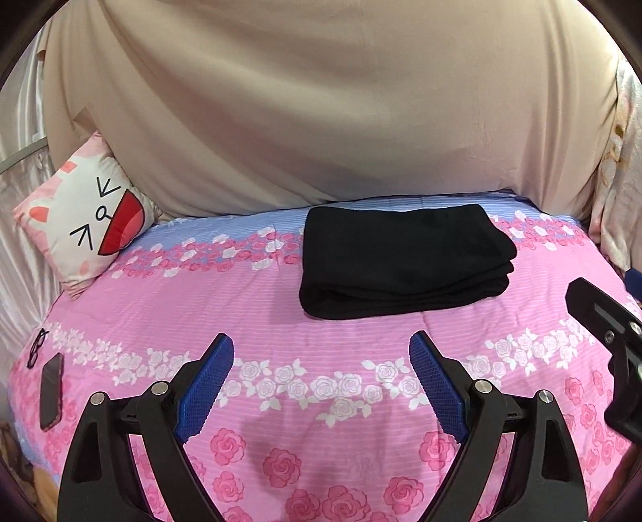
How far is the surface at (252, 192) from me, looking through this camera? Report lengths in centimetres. 51.2 cm
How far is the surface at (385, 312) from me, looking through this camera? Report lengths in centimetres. 28.8 cm
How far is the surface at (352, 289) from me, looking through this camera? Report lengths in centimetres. 27.0 cm
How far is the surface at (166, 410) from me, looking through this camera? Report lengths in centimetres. 6.1 cm
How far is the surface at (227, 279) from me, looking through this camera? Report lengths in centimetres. 38.6 cm
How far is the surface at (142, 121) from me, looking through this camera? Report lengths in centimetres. 36.5 cm
